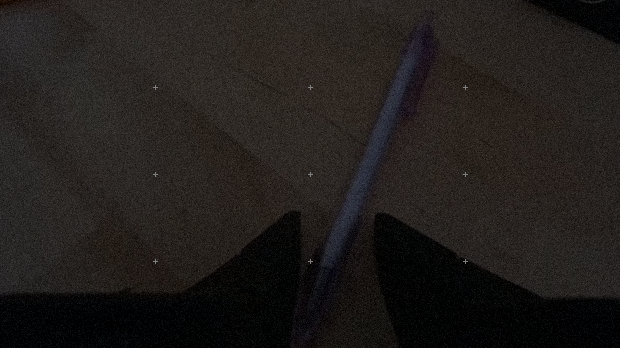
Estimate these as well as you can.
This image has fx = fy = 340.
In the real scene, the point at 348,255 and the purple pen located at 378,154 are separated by 37 mm, point to point.
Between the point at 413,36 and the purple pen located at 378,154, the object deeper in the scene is the point at 413,36.
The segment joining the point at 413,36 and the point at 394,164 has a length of 61 mm.
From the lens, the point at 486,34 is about 148 mm away.
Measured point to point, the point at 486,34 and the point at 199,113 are 128 mm apart.
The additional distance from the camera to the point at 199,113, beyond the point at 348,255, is 22 mm.
